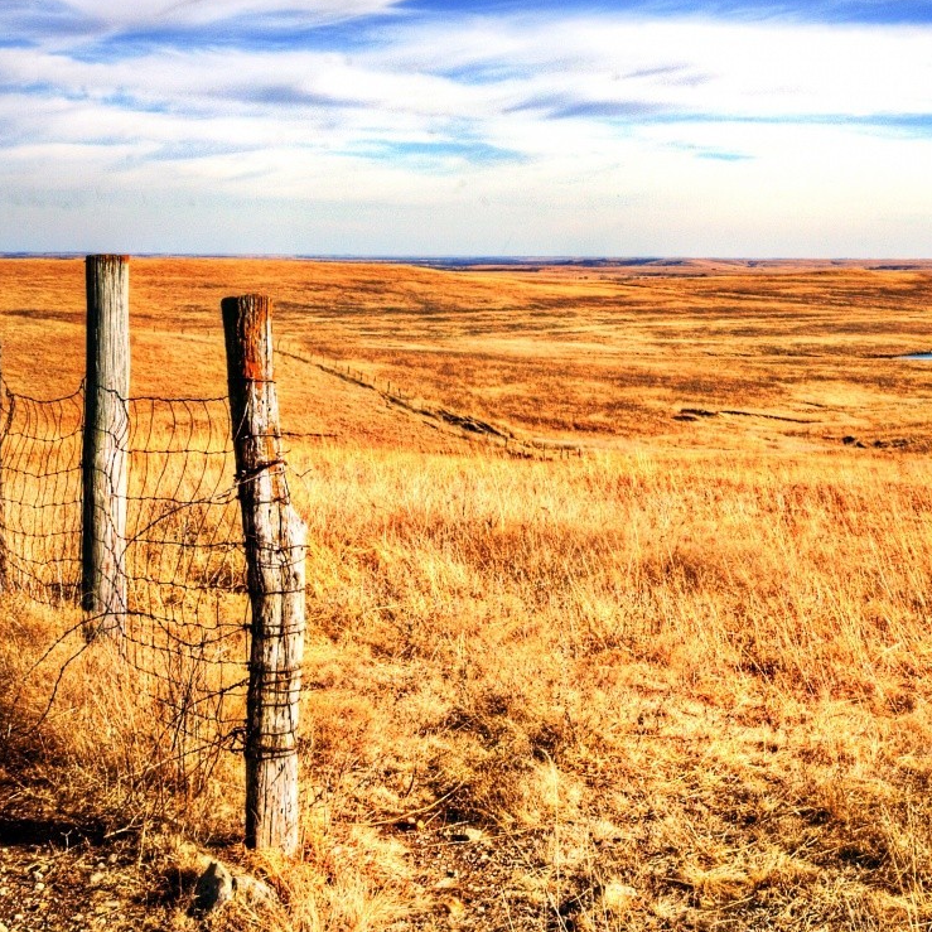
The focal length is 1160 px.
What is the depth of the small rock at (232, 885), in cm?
452.7
